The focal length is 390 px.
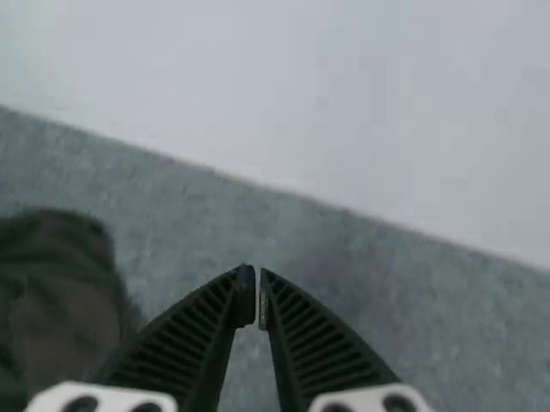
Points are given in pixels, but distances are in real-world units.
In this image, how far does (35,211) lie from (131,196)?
70 millimetres

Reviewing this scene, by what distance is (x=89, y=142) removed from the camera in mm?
348

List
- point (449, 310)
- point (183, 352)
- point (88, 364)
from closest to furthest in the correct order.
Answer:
1. point (183, 352)
2. point (88, 364)
3. point (449, 310)

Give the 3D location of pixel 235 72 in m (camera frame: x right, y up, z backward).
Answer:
(-0.038, 0.106, -0.307)

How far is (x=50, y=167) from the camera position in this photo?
1.064 feet

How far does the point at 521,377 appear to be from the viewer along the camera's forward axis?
364 mm

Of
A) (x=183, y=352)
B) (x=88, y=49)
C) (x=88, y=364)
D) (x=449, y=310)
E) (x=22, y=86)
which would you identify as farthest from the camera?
(x=449, y=310)

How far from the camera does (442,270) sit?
396 millimetres

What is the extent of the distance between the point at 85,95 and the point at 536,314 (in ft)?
1.604

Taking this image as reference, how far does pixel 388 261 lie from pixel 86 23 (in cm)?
32.6

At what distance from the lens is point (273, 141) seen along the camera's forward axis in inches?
14.08

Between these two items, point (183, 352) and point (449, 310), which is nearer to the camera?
point (183, 352)

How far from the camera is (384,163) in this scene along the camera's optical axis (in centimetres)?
36.4

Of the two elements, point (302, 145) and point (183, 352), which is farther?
point (302, 145)

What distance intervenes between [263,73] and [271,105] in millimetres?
31

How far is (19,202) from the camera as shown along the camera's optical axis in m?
0.303

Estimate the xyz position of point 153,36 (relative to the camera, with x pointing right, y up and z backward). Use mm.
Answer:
(-96, 125, -287)

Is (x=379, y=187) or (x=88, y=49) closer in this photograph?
(x=88, y=49)

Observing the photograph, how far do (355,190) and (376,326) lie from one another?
0.133m

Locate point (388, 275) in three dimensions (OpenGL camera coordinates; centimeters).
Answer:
(10.1, -6.7, -37.4)

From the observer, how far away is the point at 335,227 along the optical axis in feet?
1.256

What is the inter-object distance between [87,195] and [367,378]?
11.95 inches

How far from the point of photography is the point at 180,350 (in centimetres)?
9.0
